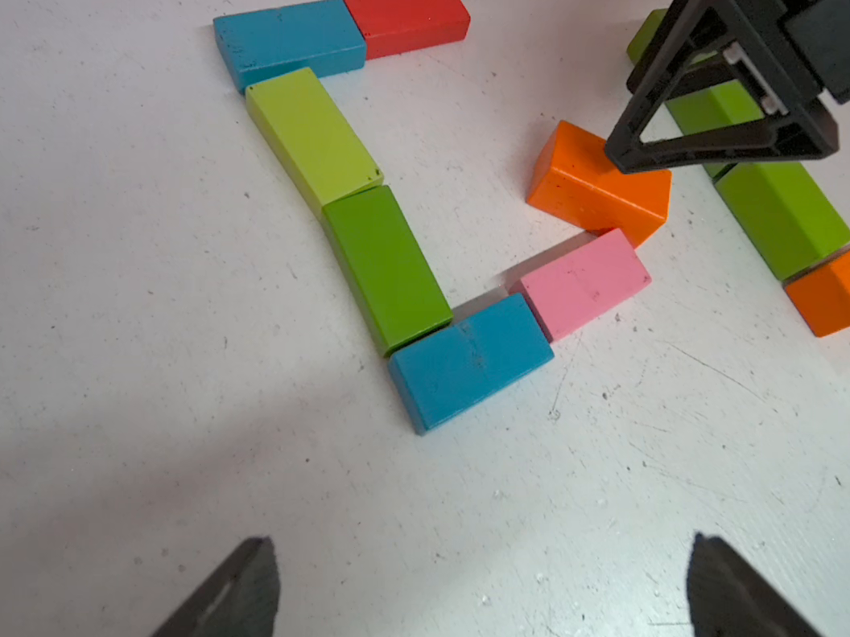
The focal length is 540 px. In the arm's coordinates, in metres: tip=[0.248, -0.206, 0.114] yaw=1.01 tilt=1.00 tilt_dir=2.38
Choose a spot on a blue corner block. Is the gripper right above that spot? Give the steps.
Blue corner block: at (488, 350)
Spot straight below the gripper: (385, 572)
Offset right in the image: about 0.031 m
Offset up in the image: about 0.070 m
Image right, in the arm's axes = (cos(yaw), sin(yaw)) = (cos(1.01), sin(1.01)) = (0.532, 0.847)
Image up, in the arm's axes = (-sin(yaw), cos(yaw)) = (-0.847, 0.532)
Move = offset right * image right + offset up * image up = 0.031 * (0.532, 0.847) + 0.070 * (-0.847, 0.532) = (-0.043, 0.063) m
Target = tip + move = (0.248, -0.206) + (-0.043, 0.063) = (0.205, -0.143) m
Length of the move = sqrt((-0.043)^2 + 0.063^2) = 0.076 m
Lined up (within 0.02 m)? 0.076 >= 0.02, so no
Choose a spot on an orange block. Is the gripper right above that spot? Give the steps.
Orange block: at (580, 186)
Spot straight below the gripper: (385, 572)
Offset right in the image: about 0.070 m
Offset up in the image: about 0.142 m
Image right, in the arm's axes = (cos(yaw), sin(yaw)) = (cos(1.01), sin(1.01)) = (0.532, 0.847)
Image up, in the arm's axes = (-sin(yaw), cos(yaw)) = (-0.847, 0.532)
Move = offset right * image right + offset up * image up = 0.070 * (0.532, 0.847) + 0.142 * (-0.847, 0.532) = (-0.083, 0.135) m
Target = tip + move = (0.248, -0.206) + (-0.083, 0.135) = (0.165, -0.071) m
Length of the move = sqrt((-0.083)^2 + 0.135^2) = 0.158 m
Lined up (within 0.02 m)? 0.158 >= 0.02, so no
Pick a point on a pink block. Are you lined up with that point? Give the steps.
Pink block: at (596, 277)
Spot straight below the gripper: (385, 572)
Offset right in the image: about 0.080 m
Offset up in the image: about 0.107 m
Image right, in the arm's axes = (cos(yaw), sin(yaw)) = (cos(1.01), sin(1.01)) = (0.532, 0.847)
Image up, in the arm's axes = (-sin(yaw), cos(yaw)) = (-0.847, 0.532)
Move = offset right * image right + offset up * image up = 0.080 * (0.532, 0.847) + 0.107 * (-0.847, 0.532) = (-0.048, 0.125) m
Target = tip + move = (0.248, -0.206) + (-0.048, 0.125) = (0.200, -0.081) m
Length of the move = sqrt((-0.048)^2 + 0.125^2) = 0.134 m
Lined up (within 0.02 m)? 0.134 >= 0.02, so no
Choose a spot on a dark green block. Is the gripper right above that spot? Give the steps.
Dark green block: at (403, 303)
Spot straight below the gripper: (385, 572)
Offset right in the image: about -0.002 m
Offset up in the image: about 0.085 m
Image right, in the arm's axes = (cos(yaw), sin(yaw)) = (cos(1.01), sin(1.01)) = (0.532, 0.847)
Image up, in the arm's axes = (-sin(yaw), cos(yaw)) = (-0.847, 0.532)
Move = offset right * image right + offset up * image up = -0.002 * (0.532, 0.847) + 0.085 * (-0.847, 0.532) = (-0.073, 0.044) m
Target = tip + move = (0.248, -0.206) + (-0.073, 0.044) = (0.175, -0.162) m
Length of the move = sqrt((-0.073)^2 + 0.044^2) = 0.085 m
Lined up (within 0.02 m)? 0.085 >= 0.02, so no
